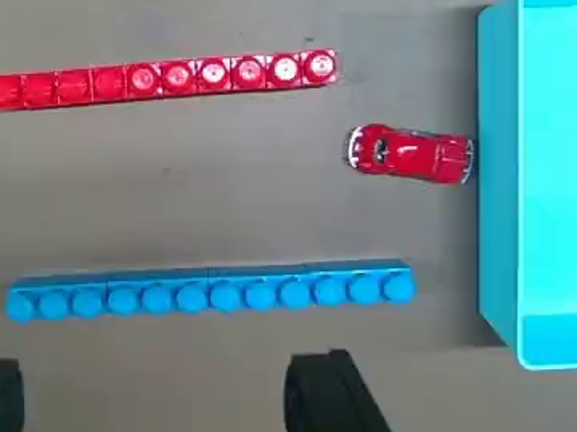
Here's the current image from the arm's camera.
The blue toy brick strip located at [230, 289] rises 0.05 m from the table.
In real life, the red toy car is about 0.11 m long.
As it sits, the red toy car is 0.02 m tall.
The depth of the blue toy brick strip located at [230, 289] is 0.57 m.
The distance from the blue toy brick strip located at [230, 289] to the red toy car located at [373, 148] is 0.19 m.
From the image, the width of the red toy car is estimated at 0.04 m.
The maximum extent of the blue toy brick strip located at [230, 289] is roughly 0.37 m.
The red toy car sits 0.59 m from the camera.
